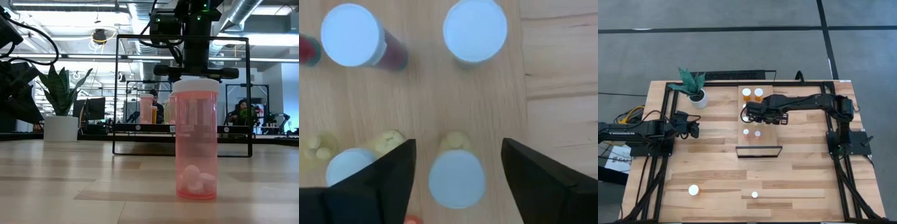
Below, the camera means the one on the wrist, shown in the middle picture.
The direct distance between the white-capped bottle at x=454, y=177 and point x=375, y=148 works out to 8.8 centimeters.
Along the camera's viewing axis, the white-capped bottle at x=454, y=177 is 8.7 centimeters out.
Along the camera's viewing axis, point x=485, y=37 is 8.4 centimeters out.
Between point x=431, y=15 and point x=521, y=12, the distance is 9.1 centimeters.
From the lens, point x=431, y=15 is about 14.2 centimeters away.
Looking at point x=404, y=137 and point x=521, y=12, the camera sits closer to point x=404, y=137.
The z-distance from the camera to point x=375, y=148 is 15.2 centimeters.
In camera coordinates, point x=352, y=58 has a depth of 8.6 centimeters.
